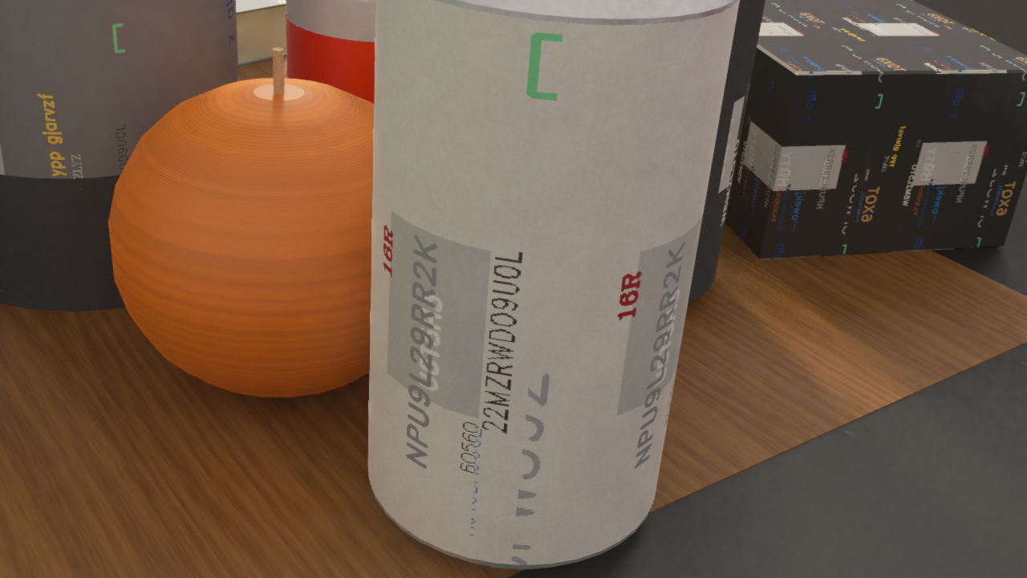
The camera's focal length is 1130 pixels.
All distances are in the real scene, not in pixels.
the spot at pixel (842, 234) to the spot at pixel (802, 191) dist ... 1.0 inches.
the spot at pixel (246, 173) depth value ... 9.6 inches.
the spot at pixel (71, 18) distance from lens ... 10.9 inches.
